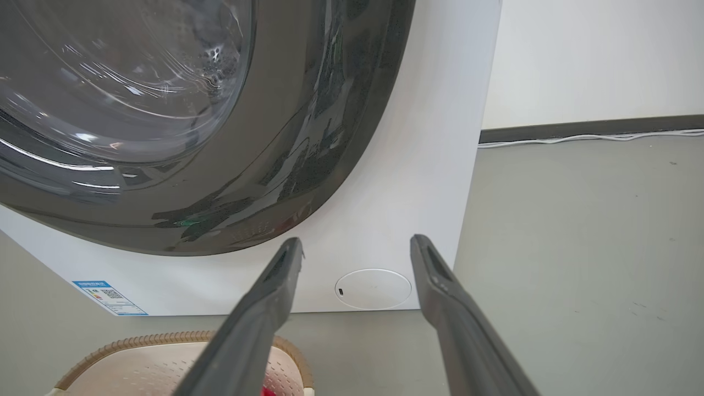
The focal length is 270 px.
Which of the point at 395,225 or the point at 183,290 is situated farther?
the point at 183,290

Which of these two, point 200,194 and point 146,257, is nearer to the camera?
point 200,194

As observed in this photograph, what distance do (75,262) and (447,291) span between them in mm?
515

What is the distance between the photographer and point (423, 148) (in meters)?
0.222

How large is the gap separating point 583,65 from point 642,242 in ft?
1.335

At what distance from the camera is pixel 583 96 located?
25.09 inches

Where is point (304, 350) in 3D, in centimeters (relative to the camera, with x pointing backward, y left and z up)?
(-42.0, 7.4, -23.9)

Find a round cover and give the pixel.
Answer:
(372, 289)

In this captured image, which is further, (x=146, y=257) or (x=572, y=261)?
(x=572, y=261)

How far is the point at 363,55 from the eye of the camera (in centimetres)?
14.2

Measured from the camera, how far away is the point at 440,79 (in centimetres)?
18.5

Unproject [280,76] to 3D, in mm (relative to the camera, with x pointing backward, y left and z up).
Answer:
(-164, 44, 75)

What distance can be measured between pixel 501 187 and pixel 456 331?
2.096 ft

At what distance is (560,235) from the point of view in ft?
1.655

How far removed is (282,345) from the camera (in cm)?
28.6

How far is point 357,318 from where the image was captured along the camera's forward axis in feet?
1.459

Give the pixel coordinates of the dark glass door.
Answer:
[110,71]

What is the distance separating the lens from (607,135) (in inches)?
27.18

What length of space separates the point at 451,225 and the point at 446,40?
0.599ft
